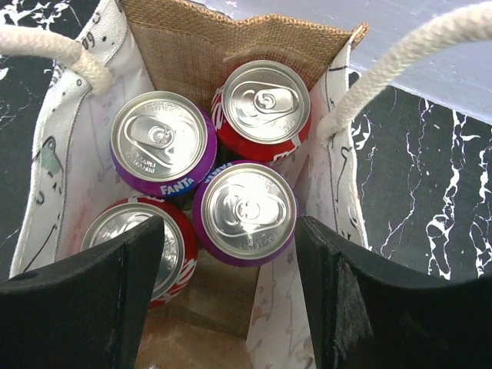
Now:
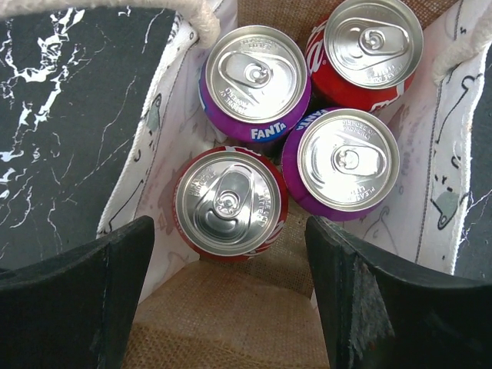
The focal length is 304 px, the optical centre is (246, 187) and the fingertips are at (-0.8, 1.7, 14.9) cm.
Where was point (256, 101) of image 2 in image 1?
[162, 160]
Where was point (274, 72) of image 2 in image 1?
[176, 132]
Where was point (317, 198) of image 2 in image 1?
[221, 248]
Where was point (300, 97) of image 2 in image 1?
[202, 153]
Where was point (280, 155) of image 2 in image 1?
[190, 207]
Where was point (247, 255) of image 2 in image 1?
[163, 299]
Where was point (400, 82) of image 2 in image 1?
[295, 135]
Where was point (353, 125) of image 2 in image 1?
[253, 178]
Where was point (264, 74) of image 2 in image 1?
[167, 134]
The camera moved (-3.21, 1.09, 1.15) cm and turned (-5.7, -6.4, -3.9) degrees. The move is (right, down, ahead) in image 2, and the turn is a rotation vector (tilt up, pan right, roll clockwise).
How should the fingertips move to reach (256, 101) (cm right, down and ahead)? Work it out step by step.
Same point in image 1: (162, 160)
Lens distortion: small
With the camera's turn undone = (162, 160) rotated by (5.7, 6.4, 3.9) degrees = (200, 126)
Disparity in x = 200 - 256 = -56 px
Pixels from centre = 200 - 246 = -46 px
Depth = (focal length * move right - pixels from centre * move ahead) / disparity = (304 * (-3.21) - (-46) * 1.15) / (-56) = (-975.84 - (-52.9)) / (-56) = -922.94 / (-56) = 16.5 cm
Right of the camera = (x - centre x) * depth / focal length = (256 - 246) * 16.5 / 304 = 0.5 cm
Down from the camera = (y - centre y) * depth / focal length = (101 - 187) * 16.5 / 304 = -4.7 cm
Offset = (right, down, depth) - fingertips = (0.5, -4.7, 16.5) - (-0.8, 1.7, 14.9) = (1.3, -6.4, 1.6) cm
If I closed now, would that point be between the fingertips? no
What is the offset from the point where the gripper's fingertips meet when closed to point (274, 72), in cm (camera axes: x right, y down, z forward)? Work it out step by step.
Same point in image 1: (176, 132)
Lens distortion: small
With the camera's turn undone = (176, 132) rotated by (5.7, 6.4, 3.9) degrees = (215, 98)
Disparity in x = 215 - 274 = -59 px
Pixels from centre = 215 - 246 = -31 px
Depth = (focal length * move right - pixels from centre * move ahead) / disparity = (304 * (-3.21) - (-31) * 1.15) / (-59) = (-975.84 - (-35.65)) / (-59) = -940.19 / (-59) = 15.9 cm
Right of the camera = (x - centre x) * depth / focal length = (274 - 246) * 15.9 / 304 = 1.5 cm
Down from the camera = (y - centre y) * depth / focal length = (72 - 187) * 15.9 / 304 = -6.0 cm
Offset = (right, down, depth) - fingertips = (1.5, -6.0, 15.9) - (-0.8, 1.7, 14.9) = (2.3, -7.7, 1.0) cm
If I closed now, would that point be between the fingertips? no
